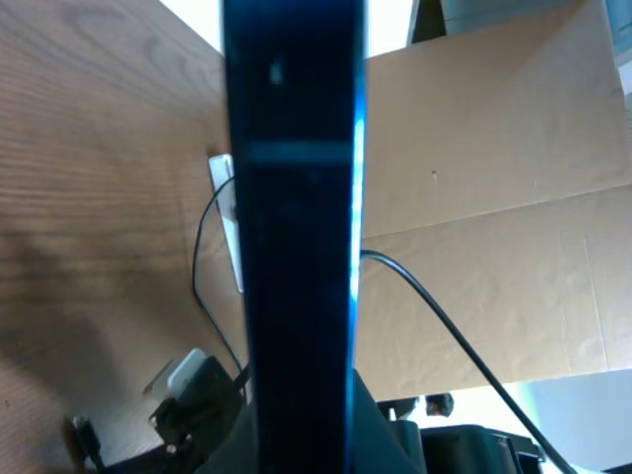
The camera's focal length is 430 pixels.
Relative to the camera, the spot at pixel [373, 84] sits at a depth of 100 cm.
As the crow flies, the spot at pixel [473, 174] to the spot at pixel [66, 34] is 84 cm.
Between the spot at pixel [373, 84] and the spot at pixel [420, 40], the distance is 15 cm.
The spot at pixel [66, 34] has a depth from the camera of 37 cm.
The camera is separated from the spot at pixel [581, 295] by 95 cm.
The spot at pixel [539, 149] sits 94 cm from the camera.
